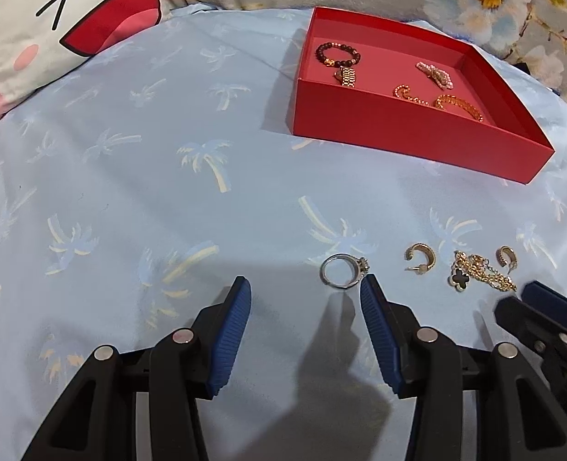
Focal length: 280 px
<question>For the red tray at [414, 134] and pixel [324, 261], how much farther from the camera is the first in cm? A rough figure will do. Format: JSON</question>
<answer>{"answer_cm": 4}</answer>
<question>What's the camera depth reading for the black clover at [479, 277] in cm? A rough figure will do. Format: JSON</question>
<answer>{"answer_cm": 14}</answer>
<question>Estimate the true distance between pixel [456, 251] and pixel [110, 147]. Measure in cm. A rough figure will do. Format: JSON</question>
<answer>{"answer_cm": 26}</answer>
